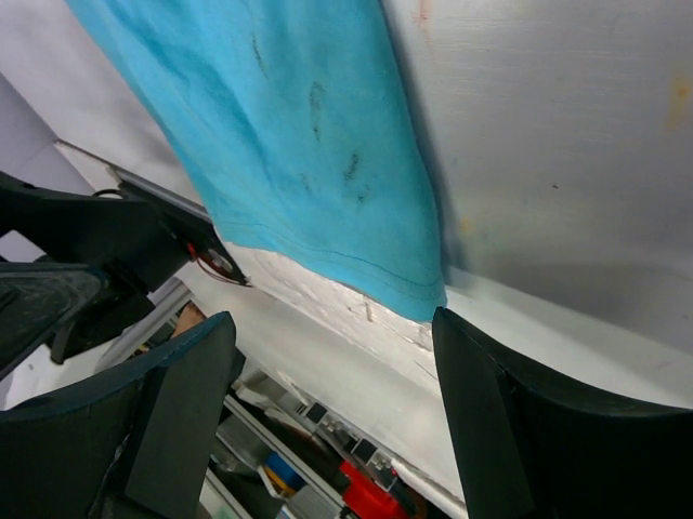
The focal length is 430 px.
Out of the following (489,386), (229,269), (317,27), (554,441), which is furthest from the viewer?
(229,269)

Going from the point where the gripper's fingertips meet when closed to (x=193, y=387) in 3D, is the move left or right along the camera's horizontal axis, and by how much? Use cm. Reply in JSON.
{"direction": "left", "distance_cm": 3.4}

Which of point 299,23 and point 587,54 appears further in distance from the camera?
point 299,23

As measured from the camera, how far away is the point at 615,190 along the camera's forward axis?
0.314 ft

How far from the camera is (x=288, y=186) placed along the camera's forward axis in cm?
17.5

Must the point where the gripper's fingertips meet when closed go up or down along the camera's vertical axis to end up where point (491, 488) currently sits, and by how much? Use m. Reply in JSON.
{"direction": "down", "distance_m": 0.029}

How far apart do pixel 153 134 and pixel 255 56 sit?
191 millimetres

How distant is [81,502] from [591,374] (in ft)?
0.50

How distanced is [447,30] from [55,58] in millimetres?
350

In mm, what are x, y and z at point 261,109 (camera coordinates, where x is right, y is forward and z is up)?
(-31, 154, 55)

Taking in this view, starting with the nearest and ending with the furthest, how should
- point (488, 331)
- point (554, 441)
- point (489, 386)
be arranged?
point (554, 441) → point (489, 386) → point (488, 331)

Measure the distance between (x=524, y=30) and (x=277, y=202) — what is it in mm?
121

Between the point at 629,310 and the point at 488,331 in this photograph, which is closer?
the point at 629,310

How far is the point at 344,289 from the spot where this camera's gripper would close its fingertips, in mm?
102

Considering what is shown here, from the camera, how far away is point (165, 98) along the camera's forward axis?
0.17m

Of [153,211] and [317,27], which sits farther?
[153,211]

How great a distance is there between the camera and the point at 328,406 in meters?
0.72

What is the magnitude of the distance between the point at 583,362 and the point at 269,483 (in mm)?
2370

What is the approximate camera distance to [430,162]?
0.13m

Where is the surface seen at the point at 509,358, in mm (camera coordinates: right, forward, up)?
(36, 96, -22)

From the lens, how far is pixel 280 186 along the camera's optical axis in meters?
0.18

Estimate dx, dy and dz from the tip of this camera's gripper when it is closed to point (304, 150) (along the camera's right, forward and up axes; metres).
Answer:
(-0.011, 0.008, 0.060)

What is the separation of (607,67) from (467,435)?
0.09 meters

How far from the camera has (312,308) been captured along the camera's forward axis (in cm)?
33.2

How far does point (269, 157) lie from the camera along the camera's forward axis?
171 mm

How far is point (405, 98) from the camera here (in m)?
0.12

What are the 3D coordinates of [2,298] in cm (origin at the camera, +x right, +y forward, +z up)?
(-15.6, 19.1, -1.6)
